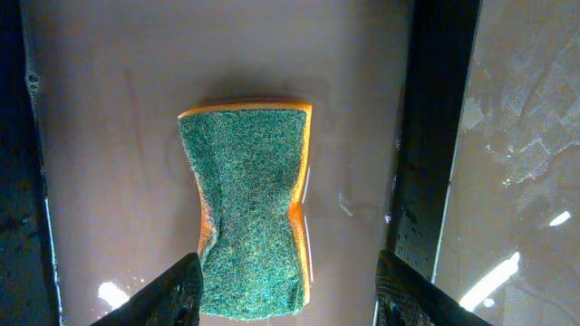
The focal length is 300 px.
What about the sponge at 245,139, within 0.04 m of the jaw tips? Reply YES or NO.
NO

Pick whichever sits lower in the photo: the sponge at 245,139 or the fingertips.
the fingertips

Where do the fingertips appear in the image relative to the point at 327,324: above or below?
above

